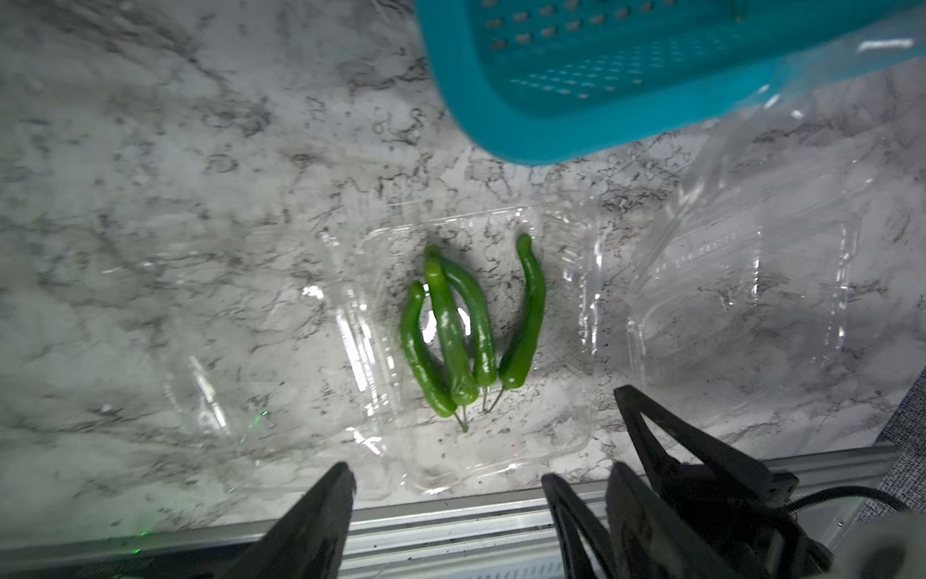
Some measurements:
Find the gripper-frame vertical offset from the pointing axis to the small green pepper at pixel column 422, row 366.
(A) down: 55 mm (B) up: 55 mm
A
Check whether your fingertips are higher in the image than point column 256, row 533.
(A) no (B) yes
B
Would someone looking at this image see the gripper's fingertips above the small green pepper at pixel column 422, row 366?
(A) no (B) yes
A
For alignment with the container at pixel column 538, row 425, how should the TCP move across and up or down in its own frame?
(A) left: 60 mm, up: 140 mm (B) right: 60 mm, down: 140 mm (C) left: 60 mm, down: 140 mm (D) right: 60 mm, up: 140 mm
B
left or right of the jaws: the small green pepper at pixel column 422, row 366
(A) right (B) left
B
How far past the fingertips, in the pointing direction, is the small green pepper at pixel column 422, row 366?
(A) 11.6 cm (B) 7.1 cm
A
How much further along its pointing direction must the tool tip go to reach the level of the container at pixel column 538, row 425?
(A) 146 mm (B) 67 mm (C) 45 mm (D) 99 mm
A
